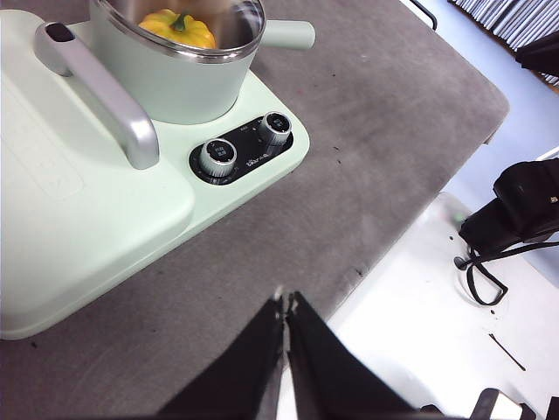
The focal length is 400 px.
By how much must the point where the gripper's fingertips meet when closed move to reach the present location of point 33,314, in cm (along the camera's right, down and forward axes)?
(-16.0, 3.6, 12.8)

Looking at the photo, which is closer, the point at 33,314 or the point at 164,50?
the point at 33,314

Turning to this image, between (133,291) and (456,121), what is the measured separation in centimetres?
61.4

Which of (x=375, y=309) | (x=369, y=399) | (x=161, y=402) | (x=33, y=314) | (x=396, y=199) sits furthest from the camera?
(x=396, y=199)

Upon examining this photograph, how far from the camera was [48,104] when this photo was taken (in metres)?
0.32

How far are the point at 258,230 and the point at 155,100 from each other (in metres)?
0.17

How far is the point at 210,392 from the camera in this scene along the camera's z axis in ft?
0.24

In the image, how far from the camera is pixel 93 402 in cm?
30.1

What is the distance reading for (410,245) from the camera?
1.669ft

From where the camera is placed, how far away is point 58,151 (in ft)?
0.98

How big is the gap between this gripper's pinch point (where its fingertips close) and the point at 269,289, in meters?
0.29

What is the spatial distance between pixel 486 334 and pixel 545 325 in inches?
4.33

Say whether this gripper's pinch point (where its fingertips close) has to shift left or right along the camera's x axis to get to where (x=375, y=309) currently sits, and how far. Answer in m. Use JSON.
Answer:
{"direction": "right", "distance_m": 0.097}

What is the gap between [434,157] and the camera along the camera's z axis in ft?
2.07

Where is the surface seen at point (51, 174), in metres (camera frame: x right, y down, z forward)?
(-0.169, -0.026, 0.289)

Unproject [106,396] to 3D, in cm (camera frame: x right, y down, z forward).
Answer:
(-13.8, 14.3, 30.6)

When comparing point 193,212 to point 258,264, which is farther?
point 258,264

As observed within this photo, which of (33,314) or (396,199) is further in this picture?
(396,199)

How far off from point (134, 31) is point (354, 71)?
43.1cm

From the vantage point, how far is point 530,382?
0.46 m

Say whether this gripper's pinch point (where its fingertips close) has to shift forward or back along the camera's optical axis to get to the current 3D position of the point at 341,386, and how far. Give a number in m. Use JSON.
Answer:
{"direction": "back", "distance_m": 0.050}

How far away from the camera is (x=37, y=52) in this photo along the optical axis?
33.2cm

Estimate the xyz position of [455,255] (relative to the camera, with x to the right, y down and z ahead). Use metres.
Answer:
(0.224, 0.061, 0.528)

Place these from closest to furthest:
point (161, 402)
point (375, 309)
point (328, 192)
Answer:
point (161, 402) → point (375, 309) → point (328, 192)

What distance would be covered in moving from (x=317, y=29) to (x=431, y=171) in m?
0.32

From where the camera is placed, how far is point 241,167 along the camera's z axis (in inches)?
15.78

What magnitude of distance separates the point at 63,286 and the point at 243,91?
297mm
